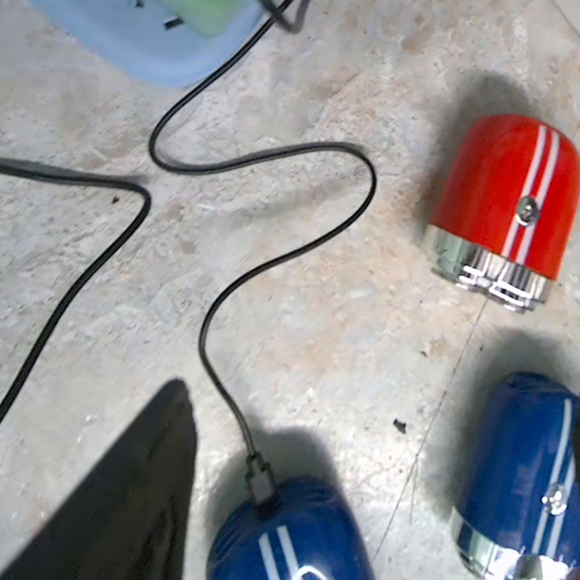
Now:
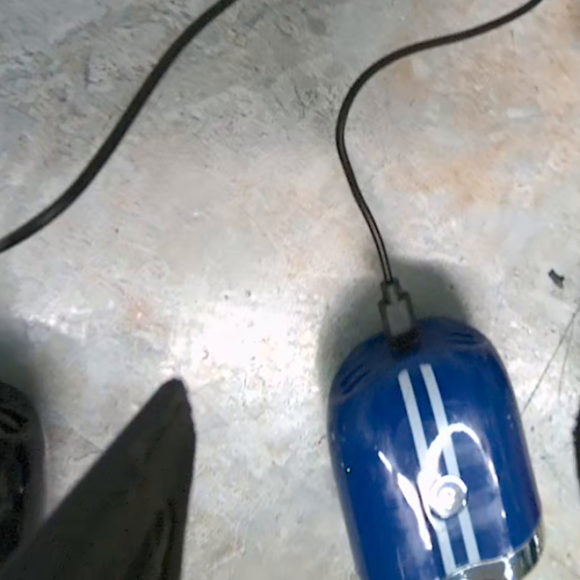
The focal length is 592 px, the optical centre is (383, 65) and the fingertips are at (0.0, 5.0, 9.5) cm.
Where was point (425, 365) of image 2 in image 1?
[282, 526]
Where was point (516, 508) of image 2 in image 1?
out of view
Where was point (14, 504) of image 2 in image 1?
out of view
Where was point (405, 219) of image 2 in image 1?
[269, 395]
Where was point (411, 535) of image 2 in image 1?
out of view
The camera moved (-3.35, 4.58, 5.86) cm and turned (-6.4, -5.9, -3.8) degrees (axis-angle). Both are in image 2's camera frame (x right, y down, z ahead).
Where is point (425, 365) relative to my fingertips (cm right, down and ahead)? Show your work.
Match in image 1: (282, 526)
Lens distortion: small
With the camera's turn undone = (282, 526) rotated by (6.4, 5.9, 3.8) degrees = (323, 418)
Parallax in x = 323 - 425 = -102 px
Pixels from centre = 323 - 383 = -60 px
Depth = (focal length × move right - pixels from centre × move ahead) / parallax = (592 × (-3.35) - (-60) × 5.86) / (-102) = (-1983.2 - (-351.6)) / (-102) = -1631.6 / (-102) = 16.0 cm
Right of the camera ≈ 1.1 cm
Down from the camera ≈ 7.6 cm
From the fingertips = (right, down, depth) - fingertips = (1.1, 7.6, 16.0) - (0.0, 5.0, 9.5) = (1.1, 2.6, 6.5) cm
Would closing now pinch that exact spot? no
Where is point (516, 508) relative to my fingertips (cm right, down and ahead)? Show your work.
Match in image 1: out of view, so can't triangulate
Depth ≈ 16.6 cm
Right of the camera ≈ 3.7 cm
Down from the camera ≈ 11.6 cm
From the fingertips = (right, down, depth) - fingertips = (3.7, 11.6, 16.6) - (0.0, 5.0, 9.5) = (3.7, 6.6, 7.1) cm
Would closing now pinch that exact spot? no
